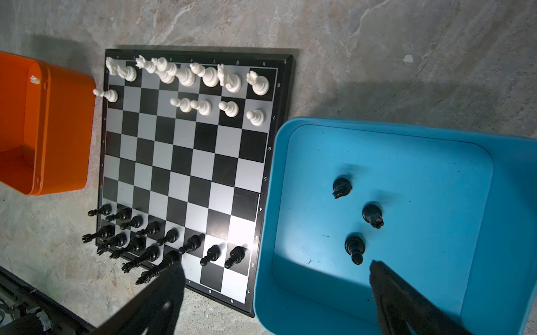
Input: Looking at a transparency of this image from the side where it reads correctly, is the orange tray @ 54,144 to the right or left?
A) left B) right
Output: A) left
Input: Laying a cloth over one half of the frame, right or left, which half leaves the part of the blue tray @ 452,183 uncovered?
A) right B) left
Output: B) left
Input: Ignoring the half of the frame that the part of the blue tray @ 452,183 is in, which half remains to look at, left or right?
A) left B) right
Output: A) left
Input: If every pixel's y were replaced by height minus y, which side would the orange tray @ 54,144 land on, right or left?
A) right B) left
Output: B) left
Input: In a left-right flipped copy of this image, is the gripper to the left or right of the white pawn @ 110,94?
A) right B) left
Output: B) left
